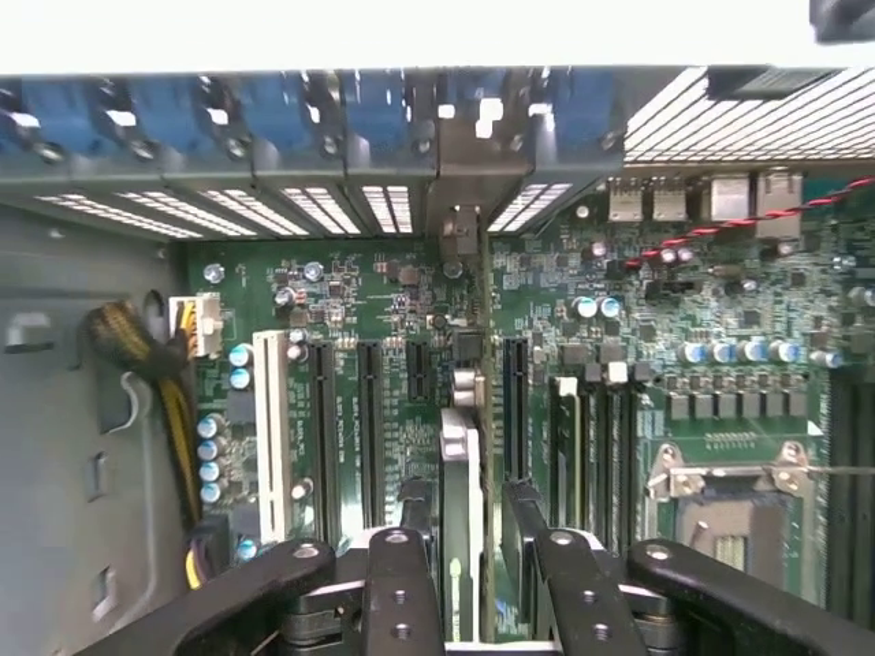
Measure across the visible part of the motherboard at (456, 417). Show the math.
Actual size ≈ 27.3 cm
Opposite edges: (200, 434), (829, 394)
Apparent size = √((829 - 200)² + (434 - 394)²) = 630 px
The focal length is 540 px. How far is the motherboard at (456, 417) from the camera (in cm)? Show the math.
Distance = focal length · actual size / apparent size = 540 · 27.3 / 630 = 23.4 cm
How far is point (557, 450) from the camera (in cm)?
23.3
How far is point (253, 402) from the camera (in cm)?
22.4
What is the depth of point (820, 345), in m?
0.234
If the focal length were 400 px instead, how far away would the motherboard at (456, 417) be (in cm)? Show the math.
Distance = focal length · actual size / apparent size = 400 · 27.3 / 630 = 17.3 cm
